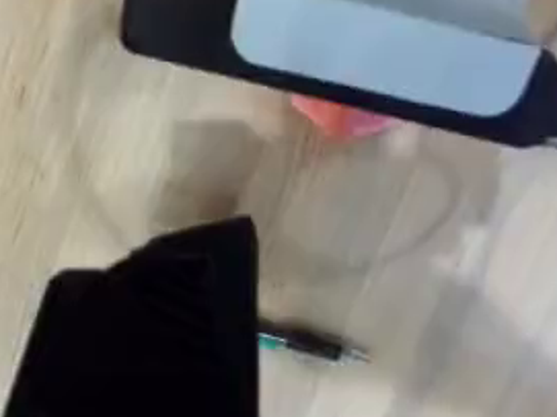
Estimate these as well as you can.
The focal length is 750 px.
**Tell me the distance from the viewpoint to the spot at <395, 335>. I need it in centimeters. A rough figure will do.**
47

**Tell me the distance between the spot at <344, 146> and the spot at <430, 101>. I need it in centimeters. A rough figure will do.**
24

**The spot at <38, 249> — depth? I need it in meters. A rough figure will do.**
0.46

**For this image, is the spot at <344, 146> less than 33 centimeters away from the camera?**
no

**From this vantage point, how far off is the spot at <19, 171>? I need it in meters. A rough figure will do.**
0.45

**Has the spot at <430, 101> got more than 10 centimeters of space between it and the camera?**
yes

